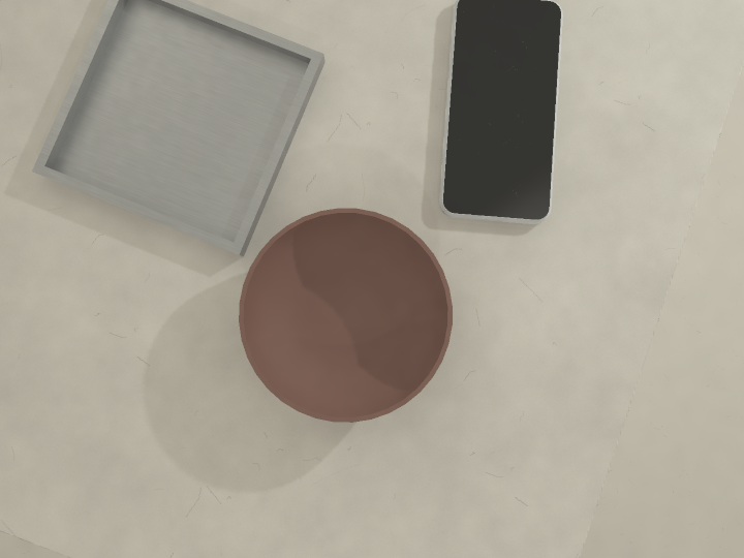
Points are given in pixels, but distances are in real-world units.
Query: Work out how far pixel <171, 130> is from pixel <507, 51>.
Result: ~24.4 cm
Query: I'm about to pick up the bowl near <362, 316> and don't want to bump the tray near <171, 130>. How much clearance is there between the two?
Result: ~2.4 cm
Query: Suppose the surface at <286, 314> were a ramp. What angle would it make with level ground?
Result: ~28°
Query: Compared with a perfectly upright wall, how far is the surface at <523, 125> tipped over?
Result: ~90°
